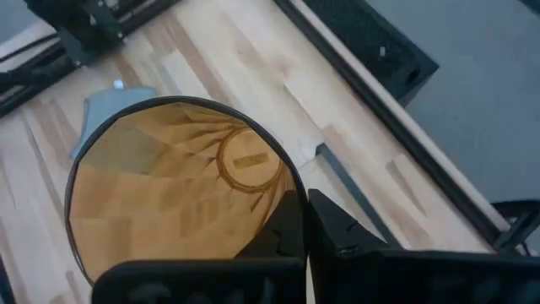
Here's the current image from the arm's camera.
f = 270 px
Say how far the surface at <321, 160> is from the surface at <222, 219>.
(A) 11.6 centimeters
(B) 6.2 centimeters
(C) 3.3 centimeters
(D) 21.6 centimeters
D
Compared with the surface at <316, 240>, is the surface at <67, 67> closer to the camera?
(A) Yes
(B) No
B
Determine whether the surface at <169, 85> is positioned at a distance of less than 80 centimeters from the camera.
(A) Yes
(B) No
A
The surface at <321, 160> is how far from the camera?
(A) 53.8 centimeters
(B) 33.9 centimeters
B
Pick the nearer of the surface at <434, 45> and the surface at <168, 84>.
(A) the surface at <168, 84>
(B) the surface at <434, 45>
A
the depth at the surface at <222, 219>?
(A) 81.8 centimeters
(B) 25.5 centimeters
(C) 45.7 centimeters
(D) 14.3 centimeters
D
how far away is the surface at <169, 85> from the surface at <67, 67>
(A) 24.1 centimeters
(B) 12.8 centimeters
A
